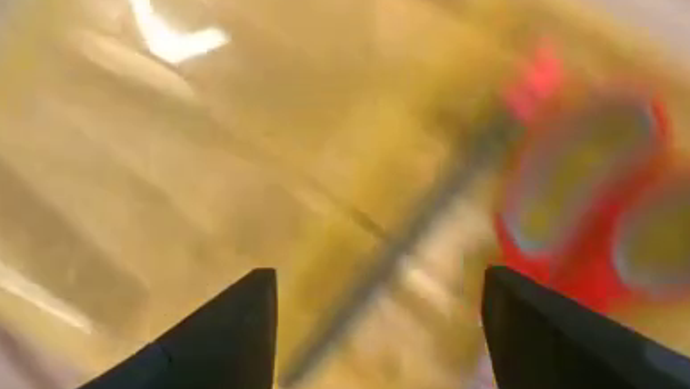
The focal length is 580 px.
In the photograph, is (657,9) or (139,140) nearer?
(657,9)

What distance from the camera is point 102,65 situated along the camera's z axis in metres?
0.296

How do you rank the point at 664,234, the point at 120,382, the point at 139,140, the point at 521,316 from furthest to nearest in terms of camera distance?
the point at 139,140 > the point at 664,234 > the point at 521,316 > the point at 120,382

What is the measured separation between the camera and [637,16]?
8.08 inches

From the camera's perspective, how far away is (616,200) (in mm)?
205

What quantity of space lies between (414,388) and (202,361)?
0.177 m

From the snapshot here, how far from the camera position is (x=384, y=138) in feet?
0.781

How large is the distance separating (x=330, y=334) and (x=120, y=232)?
121mm

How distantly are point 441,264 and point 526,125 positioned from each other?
6.2 cm

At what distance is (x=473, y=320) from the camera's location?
0.728 ft

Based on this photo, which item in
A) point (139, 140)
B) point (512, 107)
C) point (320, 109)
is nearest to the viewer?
point (512, 107)

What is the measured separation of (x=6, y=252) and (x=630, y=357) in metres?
0.331

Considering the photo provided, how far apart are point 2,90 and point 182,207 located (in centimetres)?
14.4

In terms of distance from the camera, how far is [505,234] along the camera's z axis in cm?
22.0

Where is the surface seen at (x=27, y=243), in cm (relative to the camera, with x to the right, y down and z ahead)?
(-17.3, 2.7, 30.9)

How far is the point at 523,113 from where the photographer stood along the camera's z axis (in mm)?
218

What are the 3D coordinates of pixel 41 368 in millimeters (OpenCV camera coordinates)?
(-161, 92, 301)

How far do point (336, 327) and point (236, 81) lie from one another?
120 mm

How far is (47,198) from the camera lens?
1.001 ft

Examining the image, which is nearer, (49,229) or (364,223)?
(364,223)

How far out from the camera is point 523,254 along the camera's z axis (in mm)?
216

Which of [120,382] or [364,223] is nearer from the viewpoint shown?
[120,382]

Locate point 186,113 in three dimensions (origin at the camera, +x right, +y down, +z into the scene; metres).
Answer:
(-0.076, -0.039, 0.275)
